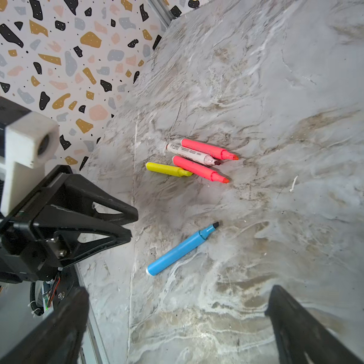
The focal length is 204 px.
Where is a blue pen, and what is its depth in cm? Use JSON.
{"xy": [180, 249], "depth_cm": 26.8}
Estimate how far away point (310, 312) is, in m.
0.17
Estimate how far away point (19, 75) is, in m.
0.58
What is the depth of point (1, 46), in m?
0.55
